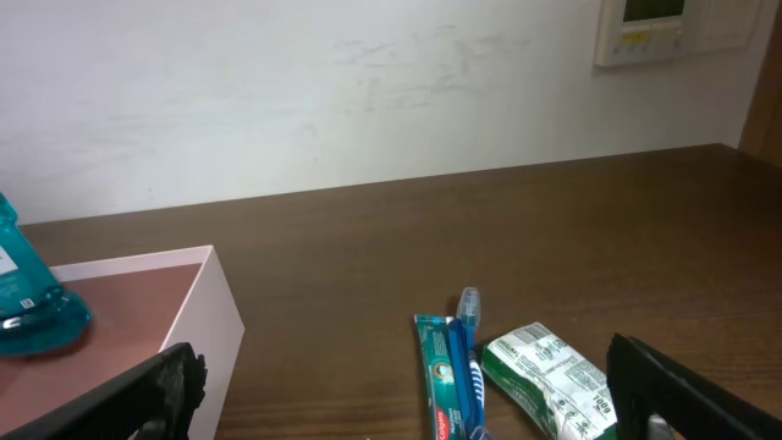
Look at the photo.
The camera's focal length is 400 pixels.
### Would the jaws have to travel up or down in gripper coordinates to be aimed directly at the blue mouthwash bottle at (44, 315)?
The gripper should go down.

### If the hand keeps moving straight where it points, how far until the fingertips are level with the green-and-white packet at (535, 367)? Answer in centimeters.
Around 12 cm to go.

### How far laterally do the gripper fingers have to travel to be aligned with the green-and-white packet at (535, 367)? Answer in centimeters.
Looks like 10 cm right.

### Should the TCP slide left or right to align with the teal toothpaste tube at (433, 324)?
I'd say right.

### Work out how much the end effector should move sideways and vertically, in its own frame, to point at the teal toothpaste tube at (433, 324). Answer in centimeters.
It's 4 cm right and 14 cm down.

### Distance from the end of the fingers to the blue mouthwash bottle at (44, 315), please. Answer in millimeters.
Estimated at 330 mm.

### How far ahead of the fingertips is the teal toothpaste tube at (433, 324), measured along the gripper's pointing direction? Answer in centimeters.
Close to 19 cm.

